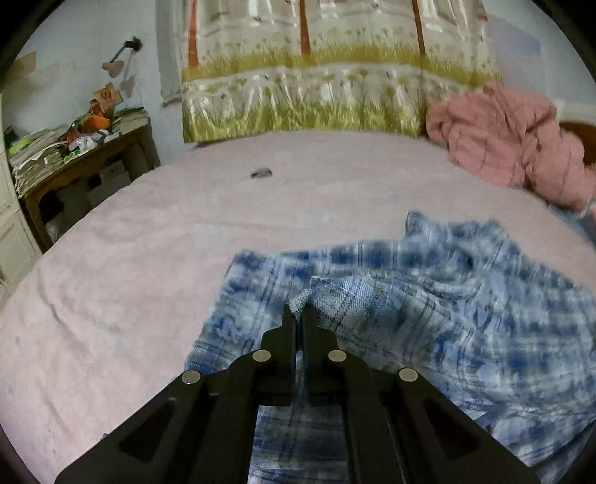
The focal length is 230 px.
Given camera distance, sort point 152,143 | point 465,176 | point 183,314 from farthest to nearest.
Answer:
point 152,143 → point 465,176 → point 183,314

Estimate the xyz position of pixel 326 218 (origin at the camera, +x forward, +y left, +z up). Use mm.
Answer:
(359, -45, 51)

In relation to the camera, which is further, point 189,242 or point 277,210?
point 277,210

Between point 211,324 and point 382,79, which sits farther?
point 382,79

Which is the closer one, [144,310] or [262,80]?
[144,310]

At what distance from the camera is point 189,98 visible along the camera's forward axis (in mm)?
829

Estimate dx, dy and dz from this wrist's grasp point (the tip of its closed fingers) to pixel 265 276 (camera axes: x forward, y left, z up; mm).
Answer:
(105, 33, 8)

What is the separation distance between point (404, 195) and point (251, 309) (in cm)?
36.5

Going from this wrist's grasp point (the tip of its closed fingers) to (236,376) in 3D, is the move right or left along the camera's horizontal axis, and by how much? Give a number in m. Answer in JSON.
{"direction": "left", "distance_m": 0.018}

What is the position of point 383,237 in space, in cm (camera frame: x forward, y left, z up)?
(31.1, -12.1, 1.9)

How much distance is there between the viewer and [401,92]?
0.694 metres

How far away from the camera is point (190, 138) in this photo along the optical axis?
3.128 ft

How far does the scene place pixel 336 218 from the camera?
357mm

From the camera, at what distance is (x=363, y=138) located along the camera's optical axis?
77.8 cm

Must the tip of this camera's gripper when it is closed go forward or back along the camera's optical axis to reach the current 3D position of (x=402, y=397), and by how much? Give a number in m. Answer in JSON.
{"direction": "back", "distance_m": 0.080}

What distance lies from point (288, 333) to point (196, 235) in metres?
0.317

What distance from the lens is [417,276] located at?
9.60 inches

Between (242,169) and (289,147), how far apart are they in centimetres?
22.2

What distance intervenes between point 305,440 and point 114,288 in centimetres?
32.8

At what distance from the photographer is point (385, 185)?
0.451 metres

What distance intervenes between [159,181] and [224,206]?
0.412m

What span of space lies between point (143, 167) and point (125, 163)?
200mm

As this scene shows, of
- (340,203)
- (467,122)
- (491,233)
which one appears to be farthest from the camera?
(467,122)

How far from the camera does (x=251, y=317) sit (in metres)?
0.193

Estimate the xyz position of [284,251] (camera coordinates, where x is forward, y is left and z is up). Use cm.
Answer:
(30.3, 1.8, 0.0)

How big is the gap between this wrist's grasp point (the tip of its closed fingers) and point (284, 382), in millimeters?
68

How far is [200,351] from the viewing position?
158 millimetres
